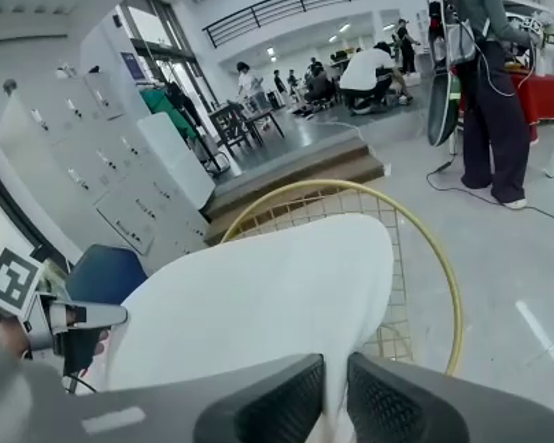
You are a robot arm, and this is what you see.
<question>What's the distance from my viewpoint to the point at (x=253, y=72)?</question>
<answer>~4.759 m</answer>
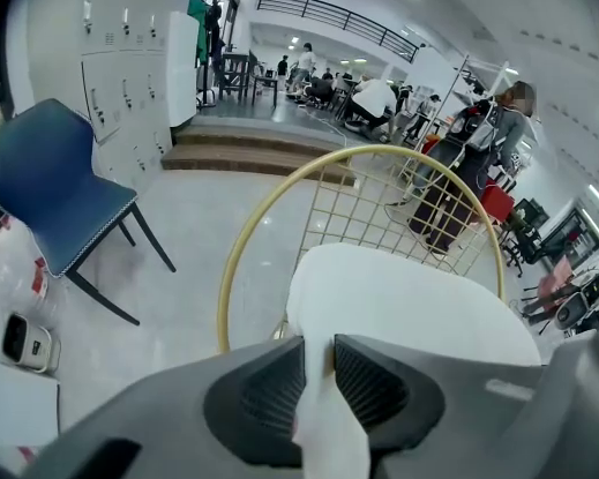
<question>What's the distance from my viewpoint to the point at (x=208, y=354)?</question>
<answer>~0.567 m</answer>
